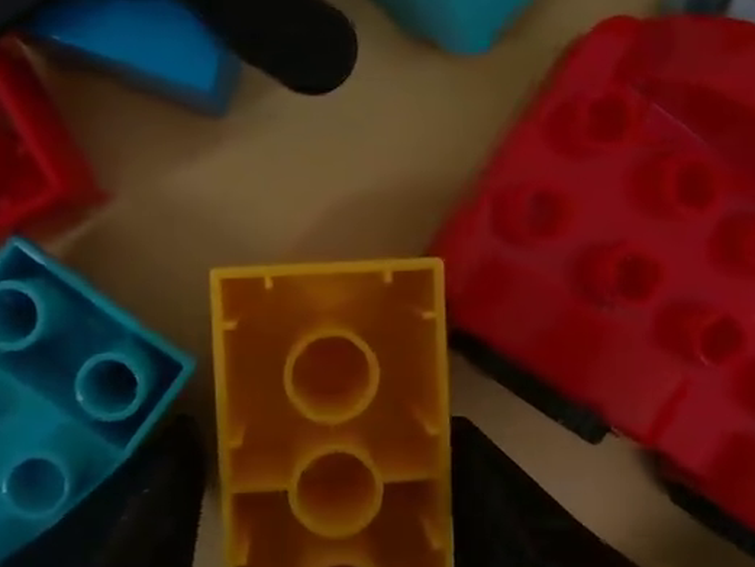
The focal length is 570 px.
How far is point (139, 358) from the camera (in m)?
0.080
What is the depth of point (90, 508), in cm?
6.3
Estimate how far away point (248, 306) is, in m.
0.081
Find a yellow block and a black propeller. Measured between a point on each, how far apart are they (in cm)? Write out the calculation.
Yellow block: pixel (332, 311), depth: about 8.2 cm
Black propeller: pixel (263, 12), depth: about 7.5 cm
Gap across the image: about 4.2 cm
Depth gap = 8.2 - 7.5 = 0.7 cm
Total distance = sqrt(gap across the image^2 + depth gap^2) = sqrt(4.2^2 + 0.7^2) = 4.3 cm
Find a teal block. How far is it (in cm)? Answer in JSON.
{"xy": [7, 398], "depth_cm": 7.8}
